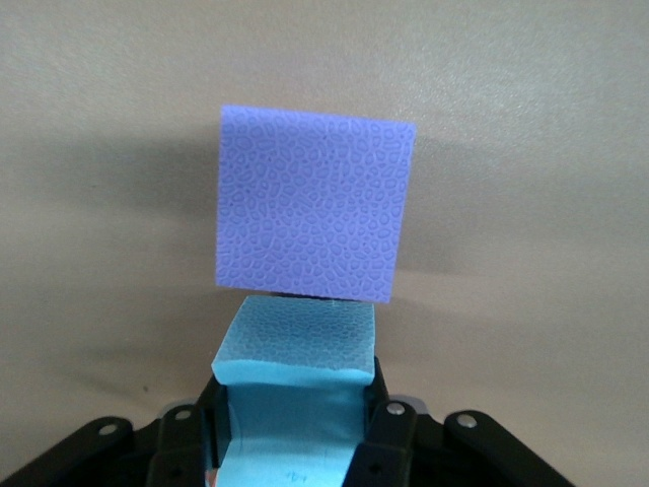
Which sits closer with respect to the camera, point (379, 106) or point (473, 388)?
point (379, 106)

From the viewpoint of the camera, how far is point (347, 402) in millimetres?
134

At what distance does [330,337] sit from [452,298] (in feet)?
0.24

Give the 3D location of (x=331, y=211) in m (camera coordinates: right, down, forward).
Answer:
(0.001, -0.010, 0.120)

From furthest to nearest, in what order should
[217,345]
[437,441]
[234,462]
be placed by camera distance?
[217,345]
[234,462]
[437,441]

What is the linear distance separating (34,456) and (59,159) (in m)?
0.17

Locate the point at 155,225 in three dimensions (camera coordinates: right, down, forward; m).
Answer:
(-0.081, -0.009, 0.184)

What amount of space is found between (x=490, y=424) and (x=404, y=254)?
0.288 feet

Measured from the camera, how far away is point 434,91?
16.6 cm

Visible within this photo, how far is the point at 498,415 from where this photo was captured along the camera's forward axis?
20.4 centimetres

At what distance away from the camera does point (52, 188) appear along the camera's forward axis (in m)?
0.18

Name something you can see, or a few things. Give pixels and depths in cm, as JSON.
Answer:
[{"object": "blue block", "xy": [295, 390], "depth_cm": 13.3}, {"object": "purple block", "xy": [312, 213], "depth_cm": 12.0}]

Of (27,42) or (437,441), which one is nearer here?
(437,441)

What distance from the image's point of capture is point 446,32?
160 mm

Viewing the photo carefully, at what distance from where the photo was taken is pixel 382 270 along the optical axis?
0.12 meters

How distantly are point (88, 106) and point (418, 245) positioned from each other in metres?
0.16

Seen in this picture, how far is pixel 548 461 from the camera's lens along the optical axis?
0.21 meters

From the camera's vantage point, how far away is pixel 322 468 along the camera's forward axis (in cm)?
14.0
